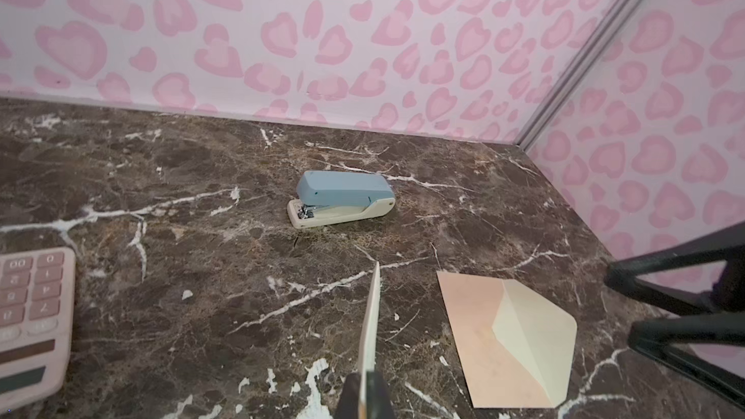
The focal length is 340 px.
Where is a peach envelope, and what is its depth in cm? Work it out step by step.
Position in the image: (494, 345)
Opposite edges: (506, 407), (507, 279)
Span in the image = √((507 − 506)² + (407 − 279)²) = 128 px
Physical span ≈ 17.3 cm
Depth = focal length × physical span ÷ span in the image = 340 × 17.3 ÷ 128 = 46.0 cm
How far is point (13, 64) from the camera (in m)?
0.44
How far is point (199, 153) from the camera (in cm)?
47.8
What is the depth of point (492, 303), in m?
0.47
